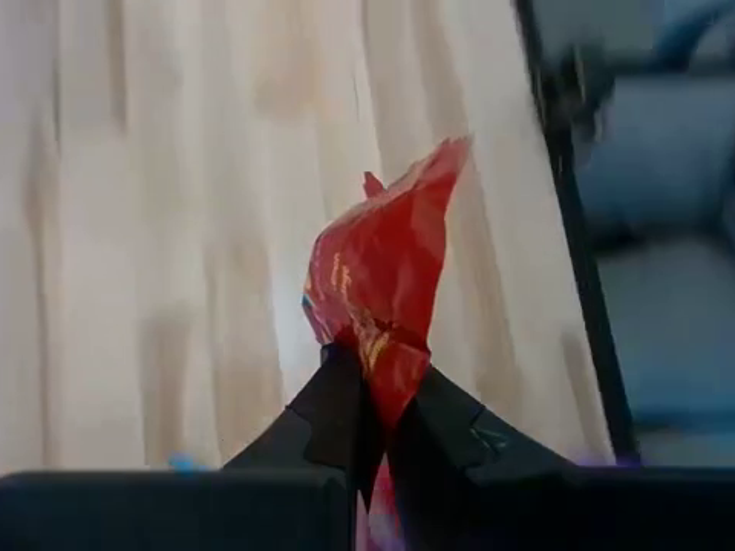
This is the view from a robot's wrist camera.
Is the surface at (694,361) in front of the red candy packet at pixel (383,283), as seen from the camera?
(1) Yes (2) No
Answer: 2
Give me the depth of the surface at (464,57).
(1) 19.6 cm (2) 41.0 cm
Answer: 2
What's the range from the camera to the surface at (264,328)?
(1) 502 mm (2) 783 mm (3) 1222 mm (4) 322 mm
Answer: 4
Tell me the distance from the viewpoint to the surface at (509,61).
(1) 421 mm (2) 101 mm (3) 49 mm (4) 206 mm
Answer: 1
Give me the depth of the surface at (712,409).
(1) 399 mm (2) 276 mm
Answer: 1
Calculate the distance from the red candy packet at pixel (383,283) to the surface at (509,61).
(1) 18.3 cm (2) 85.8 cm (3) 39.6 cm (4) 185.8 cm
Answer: 3
